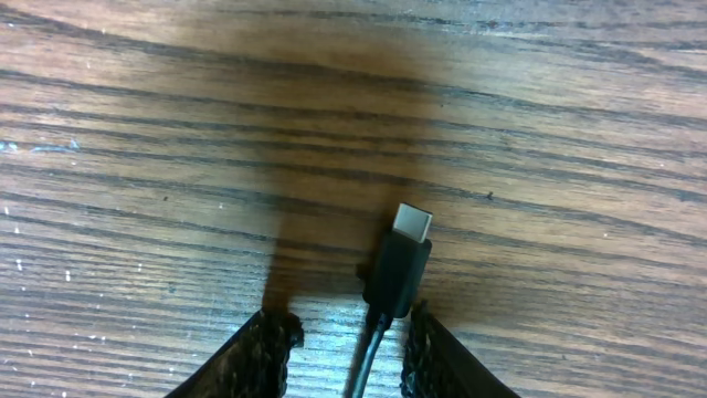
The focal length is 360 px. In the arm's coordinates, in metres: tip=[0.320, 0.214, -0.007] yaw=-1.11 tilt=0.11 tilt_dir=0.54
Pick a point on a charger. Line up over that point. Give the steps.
Charger: at (394, 275)
Where the gripper would land: (349, 321)
Offset right in the picture ≈ 0.011 m
Offset up in the picture ≈ 0.018 m
Picture right, in the arm's axes = (cos(yaw), sin(yaw)) = (cos(-1.11), sin(-1.11)) = (0.445, -0.896)
Picture up, in the arm's axes = (-sin(yaw), cos(yaw)) = (0.896, 0.445)
Move = offset right · picture right + offset up · picture up = 0.011 · (0.445, -0.896) + 0.018 · (0.896, 0.445) = (0.021, -0.002) m
New position = tip + move = (0.320, 0.214) + (0.021, -0.002) = (0.341, 0.212) m
Distance to move = √(0.021² + (-0.002)²) = 0.021 m
Lined up before moving (within 0.02 m)? 0.021 ≥ 0.02, so no
